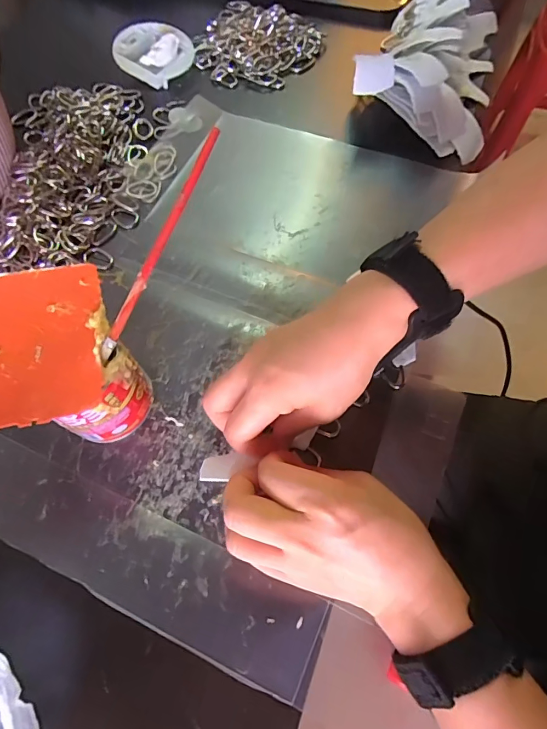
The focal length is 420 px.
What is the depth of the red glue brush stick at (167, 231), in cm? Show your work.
Endpoints: (219, 128), (103, 360)
Real size: about 16.2 cm
Apparent size = sqrt((219 - 103)^2 + (360 - 128)^2) = 259 px
Depth = focal length * real size / apparent size = 420 * 16.2 / 259 = 26.3 cm
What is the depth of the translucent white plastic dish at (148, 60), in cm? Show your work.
Endpoints: (111, 52), (195, 52)
Real size: about 9.4 cm
Apparent size = 195 - 111 = 84 px
Depth = focal length * real size / apparent size = 420 * 9.4 / 84 = 47.0 cm
